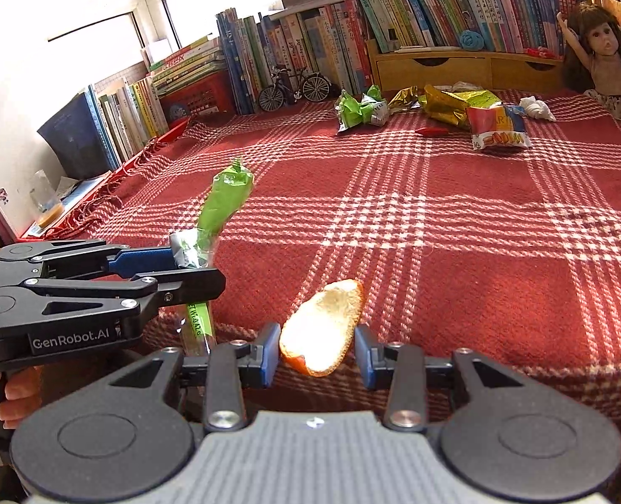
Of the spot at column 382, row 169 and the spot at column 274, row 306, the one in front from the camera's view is the spot at column 274, row 306.
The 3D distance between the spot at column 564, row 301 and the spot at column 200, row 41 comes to thirty-four inches.
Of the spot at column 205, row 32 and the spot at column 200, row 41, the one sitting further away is the spot at column 205, row 32.
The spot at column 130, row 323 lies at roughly four inches from the camera.
